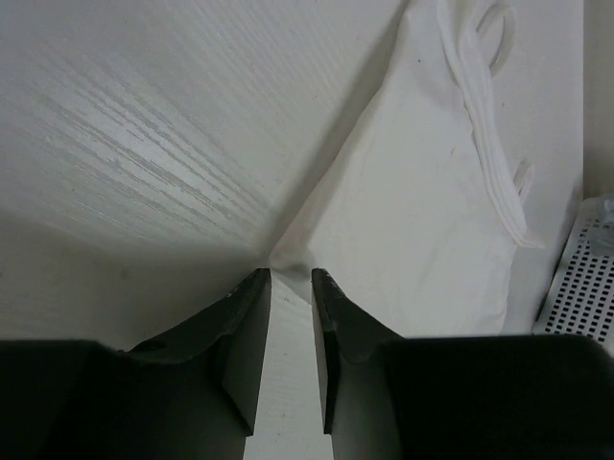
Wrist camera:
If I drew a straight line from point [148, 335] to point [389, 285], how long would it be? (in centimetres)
15.0 centimetres.
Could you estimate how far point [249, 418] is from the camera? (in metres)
0.111 metres.
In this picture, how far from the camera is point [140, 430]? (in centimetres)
4.5 centimetres.
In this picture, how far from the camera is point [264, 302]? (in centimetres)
14.3 centimetres.
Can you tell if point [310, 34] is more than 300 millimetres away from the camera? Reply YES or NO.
NO.
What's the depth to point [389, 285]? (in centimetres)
23.0 centimetres.
